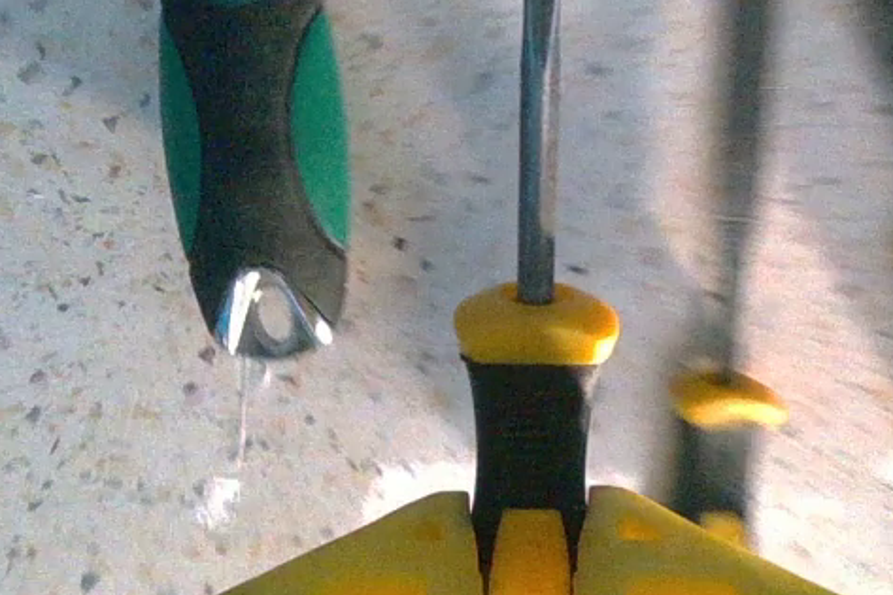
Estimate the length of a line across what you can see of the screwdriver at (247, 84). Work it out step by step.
Actual span ≈ 2.2 cm
Endpoints: (161, 93), (336, 76)
Apparent span = √((336 - 161)² + (93 - 76)²) = 176 px
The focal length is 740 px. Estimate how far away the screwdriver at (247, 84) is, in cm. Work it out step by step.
Depth = focal length · actual span / apparent span = 740 · 2.2 / 176 = 9.3 cm
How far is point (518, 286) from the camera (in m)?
0.080
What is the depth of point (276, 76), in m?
0.093
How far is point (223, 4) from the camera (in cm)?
9.1
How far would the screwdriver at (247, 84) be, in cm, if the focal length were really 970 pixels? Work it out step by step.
Depth = focal length · actual span / apparent span = 970 · 2.2 / 176 = 12.1 cm
